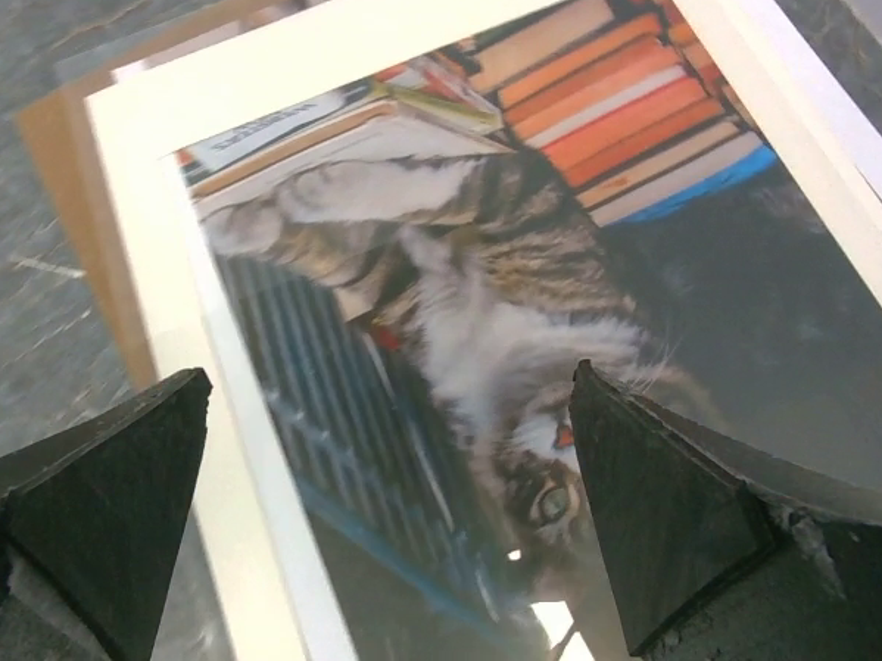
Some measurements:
1. Looking at the image, is the brown cardboard backing sheet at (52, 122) situated on the gripper's left or right? Answer in a sentence.
It's left for the brown cardboard backing sheet.
2. What is the forward (approach-axis) distance from the jaw tips to the brown cardboard backing sheet? Answer in a sentence.
I'd say 18.6 cm.
